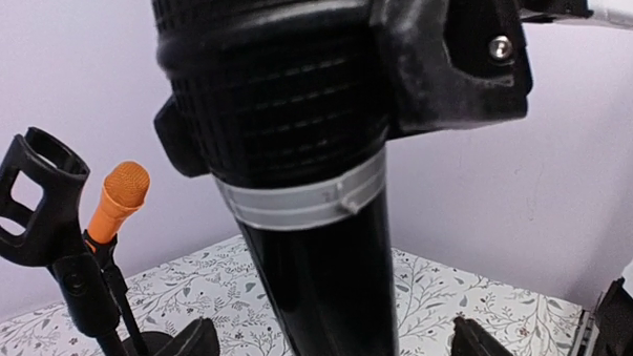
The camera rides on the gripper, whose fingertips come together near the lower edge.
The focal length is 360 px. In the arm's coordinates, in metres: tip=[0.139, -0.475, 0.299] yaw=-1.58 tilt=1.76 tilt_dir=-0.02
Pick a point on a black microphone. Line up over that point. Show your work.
Black microphone: at (277, 106)
Where the gripper would land: (333, 354)
Offset right in the image ≈ -0.007 m
Offset up in the image ≈ -0.021 m, ignoring height (the point only appears above the landing spot because of the viewpoint)
Image right, in the arm's axes = (cos(yaw), sin(yaw)) = (cos(-1.58), sin(-1.58)) = (-0.009, -1.000)
Image up, in the arm's axes = (-sin(yaw), cos(yaw)) = (1.000, -0.009)
Move = offset right × image right + offset up × image up = -0.007 × (-0.009, -1.000) + (-0.021) × (1.000, -0.009) = (-0.021, 0.007) m
Target = tip + move = (0.139, -0.475) + (-0.021, 0.007) = (0.118, -0.468) m
Distance to move = √((-0.021)² + 0.007²) = 0.022 m
Lined up before the move (within 0.02 m)? 0.022 ≥ 0.02, so no
